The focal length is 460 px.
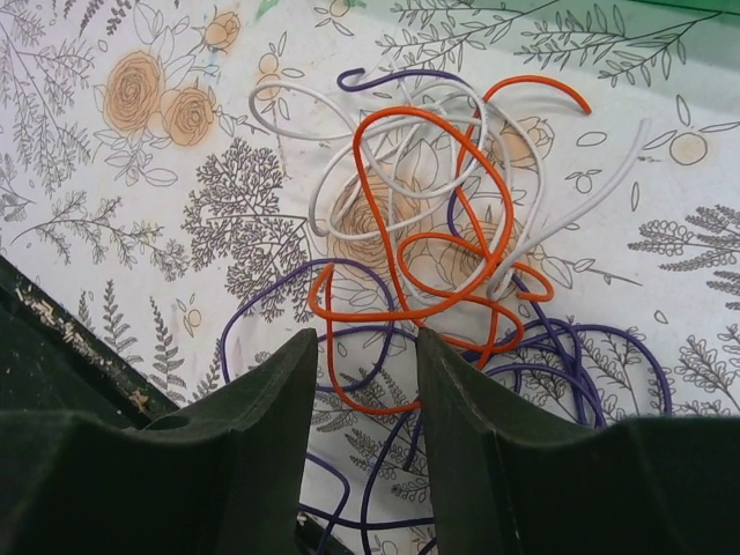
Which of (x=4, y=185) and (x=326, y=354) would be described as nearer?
(x=326, y=354)

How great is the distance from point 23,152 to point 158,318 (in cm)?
13.9

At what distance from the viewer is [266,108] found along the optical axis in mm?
186

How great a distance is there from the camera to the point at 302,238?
0.177 meters

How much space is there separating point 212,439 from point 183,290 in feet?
0.513

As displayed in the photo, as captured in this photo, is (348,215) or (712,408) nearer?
(712,408)

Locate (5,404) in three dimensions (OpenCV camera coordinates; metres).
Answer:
(-0.204, 0.068, 0.250)

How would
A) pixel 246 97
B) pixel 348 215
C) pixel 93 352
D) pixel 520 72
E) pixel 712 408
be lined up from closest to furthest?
pixel 712 408
pixel 520 72
pixel 348 215
pixel 246 97
pixel 93 352

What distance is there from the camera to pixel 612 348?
0.133m

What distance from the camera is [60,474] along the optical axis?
0.108 ft

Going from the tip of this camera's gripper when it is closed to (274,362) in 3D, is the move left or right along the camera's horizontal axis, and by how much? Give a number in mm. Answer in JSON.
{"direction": "left", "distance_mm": 22}

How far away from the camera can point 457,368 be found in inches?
4.18

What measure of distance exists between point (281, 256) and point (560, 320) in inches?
4.11

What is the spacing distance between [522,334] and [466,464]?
7.5cm

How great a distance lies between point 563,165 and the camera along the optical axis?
0.141 m

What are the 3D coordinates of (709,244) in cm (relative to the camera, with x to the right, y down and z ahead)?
(9.5, -1.1, 12.5)

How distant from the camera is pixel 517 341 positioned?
0.141 metres

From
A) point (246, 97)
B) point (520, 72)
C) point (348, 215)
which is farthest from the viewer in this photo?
point (246, 97)

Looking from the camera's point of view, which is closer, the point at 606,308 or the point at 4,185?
the point at 606,308

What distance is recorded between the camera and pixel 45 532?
0.032 metres

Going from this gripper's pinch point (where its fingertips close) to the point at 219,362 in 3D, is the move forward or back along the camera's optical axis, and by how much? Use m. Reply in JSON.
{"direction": "forward", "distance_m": 0.040}

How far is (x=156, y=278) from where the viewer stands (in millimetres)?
206

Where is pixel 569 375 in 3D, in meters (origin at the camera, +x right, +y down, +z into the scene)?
(0.060, 0.028, 0.137)

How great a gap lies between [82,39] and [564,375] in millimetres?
277

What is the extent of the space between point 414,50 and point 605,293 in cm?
10.6

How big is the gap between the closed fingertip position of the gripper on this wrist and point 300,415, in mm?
42

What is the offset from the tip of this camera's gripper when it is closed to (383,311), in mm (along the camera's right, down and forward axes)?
(6, -9, 13)
